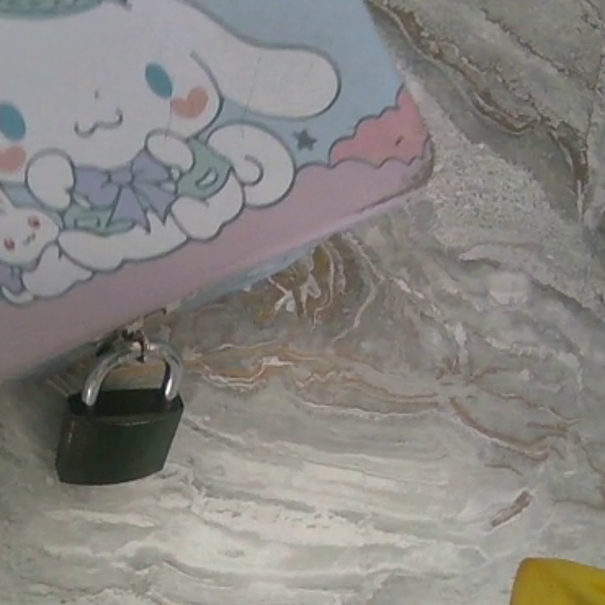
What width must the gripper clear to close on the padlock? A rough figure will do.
Width-wise, the padlock comes in at 3 cm.
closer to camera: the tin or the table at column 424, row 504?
Of the tin and the table, the one in front from the camera's view is the tin.
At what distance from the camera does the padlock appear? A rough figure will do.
From where the picture was taken, the padlock is about 17 cm away.
